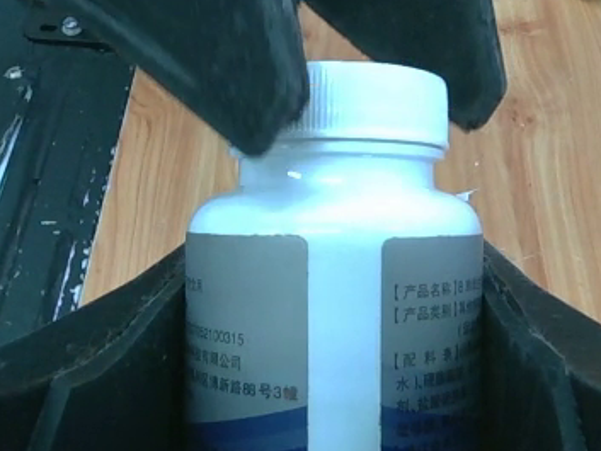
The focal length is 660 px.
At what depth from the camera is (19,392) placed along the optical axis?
68mm

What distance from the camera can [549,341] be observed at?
8.4 cm

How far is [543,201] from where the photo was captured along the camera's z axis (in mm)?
420

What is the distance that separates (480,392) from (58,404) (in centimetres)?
6.3

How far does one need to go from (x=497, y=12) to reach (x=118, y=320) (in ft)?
1.566

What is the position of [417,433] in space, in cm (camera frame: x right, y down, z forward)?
(1.7, 2.9, 9.4)

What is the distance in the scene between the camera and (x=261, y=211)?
95 mm

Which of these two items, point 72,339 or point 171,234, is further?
point 171,234

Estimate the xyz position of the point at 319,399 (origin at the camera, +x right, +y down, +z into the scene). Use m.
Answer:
(0.003, 0.023, 0.092)

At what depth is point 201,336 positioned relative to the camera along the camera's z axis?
0.101m

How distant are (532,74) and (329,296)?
0.433 m

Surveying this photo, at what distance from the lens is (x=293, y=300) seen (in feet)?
0.301

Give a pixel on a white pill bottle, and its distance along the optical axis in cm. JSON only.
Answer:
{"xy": [334, 317], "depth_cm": 9.1}

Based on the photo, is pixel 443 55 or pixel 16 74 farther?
pixel 16 74

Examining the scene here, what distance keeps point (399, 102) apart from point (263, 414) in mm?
48

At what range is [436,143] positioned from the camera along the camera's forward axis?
0.102 meters

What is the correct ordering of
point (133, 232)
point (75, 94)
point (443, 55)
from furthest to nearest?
point (75, 94) → point (133, 232) → point (443, 55)

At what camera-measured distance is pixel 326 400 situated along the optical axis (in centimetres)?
9.2
